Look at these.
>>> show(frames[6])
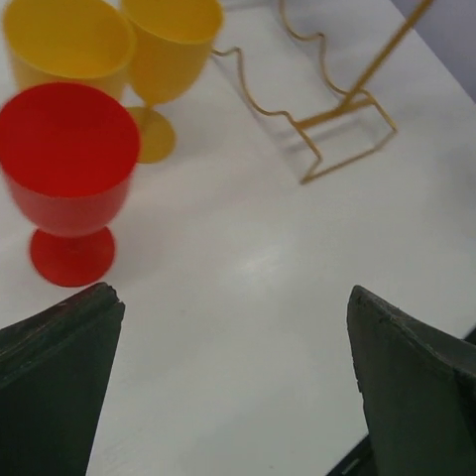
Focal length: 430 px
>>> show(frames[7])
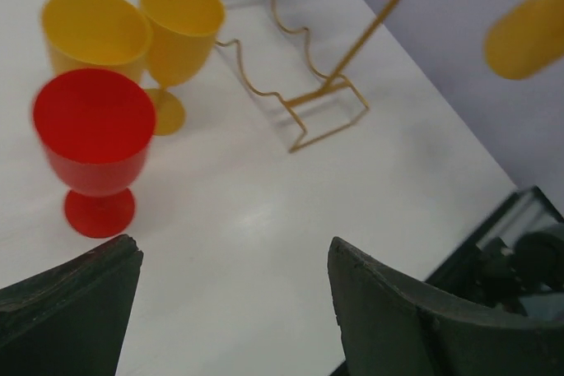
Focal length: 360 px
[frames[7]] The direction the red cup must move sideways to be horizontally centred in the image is right.
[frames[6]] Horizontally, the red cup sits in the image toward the left.
